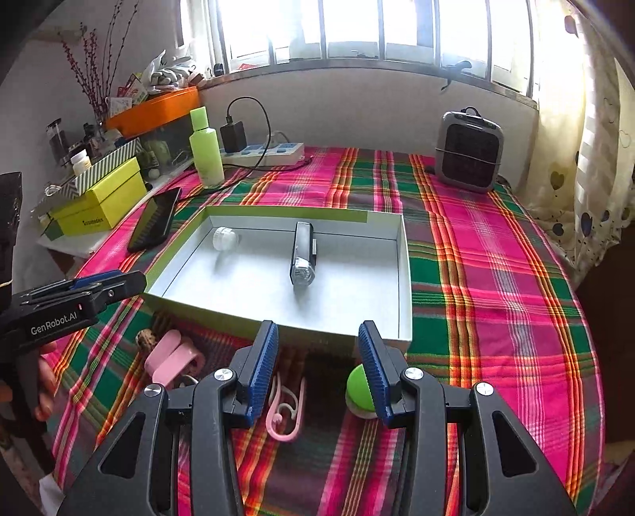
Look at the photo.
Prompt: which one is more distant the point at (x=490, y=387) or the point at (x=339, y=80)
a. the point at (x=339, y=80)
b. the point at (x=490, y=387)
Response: a. the point at (x=339, y=80)

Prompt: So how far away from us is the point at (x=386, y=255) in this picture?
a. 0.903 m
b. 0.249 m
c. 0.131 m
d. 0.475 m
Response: b. 0.249 m

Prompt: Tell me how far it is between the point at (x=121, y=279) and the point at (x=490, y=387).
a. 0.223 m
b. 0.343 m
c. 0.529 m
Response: a. 0.223 m

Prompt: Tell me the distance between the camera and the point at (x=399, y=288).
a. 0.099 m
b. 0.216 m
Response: b. 0.216 m

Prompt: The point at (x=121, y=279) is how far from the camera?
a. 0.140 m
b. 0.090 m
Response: a. 0.140 m

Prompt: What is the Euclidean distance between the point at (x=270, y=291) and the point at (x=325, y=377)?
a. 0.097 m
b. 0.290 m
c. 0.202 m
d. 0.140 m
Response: a. 0.097 m

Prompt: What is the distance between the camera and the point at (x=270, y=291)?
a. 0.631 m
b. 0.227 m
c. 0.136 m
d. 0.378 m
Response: b. 0.227 m

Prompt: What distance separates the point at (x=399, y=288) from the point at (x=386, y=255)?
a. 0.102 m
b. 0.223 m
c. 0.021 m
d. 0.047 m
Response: d. 0.047 m

